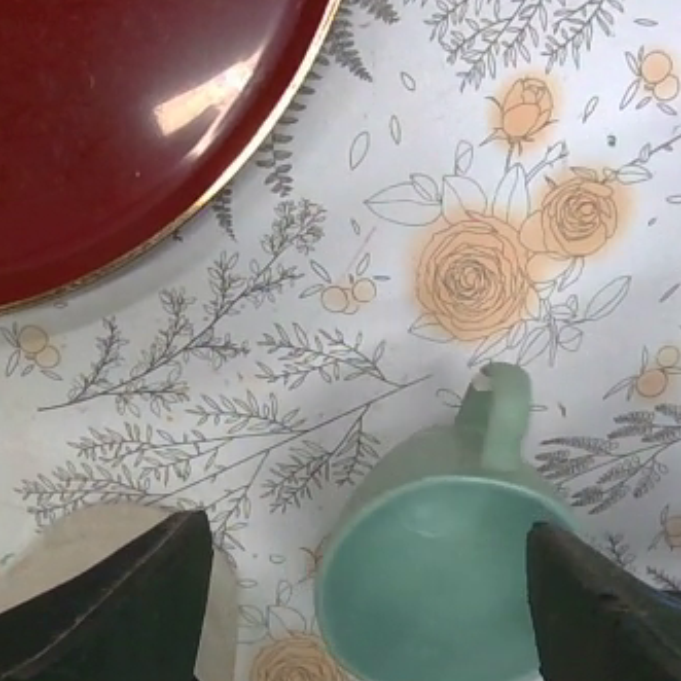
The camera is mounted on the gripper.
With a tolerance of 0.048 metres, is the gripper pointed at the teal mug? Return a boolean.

false

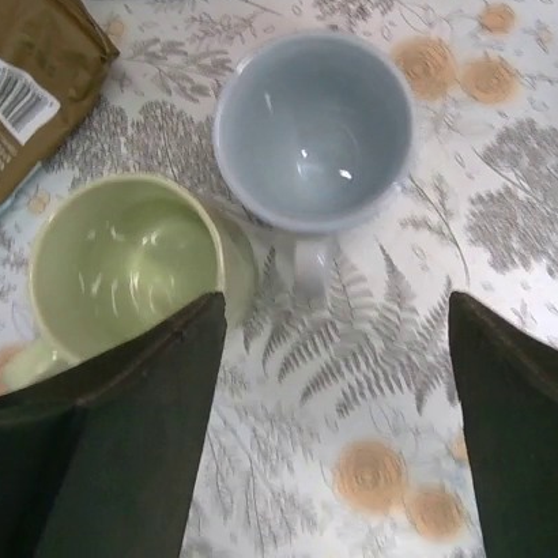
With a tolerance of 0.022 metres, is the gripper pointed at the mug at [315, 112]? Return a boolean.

false

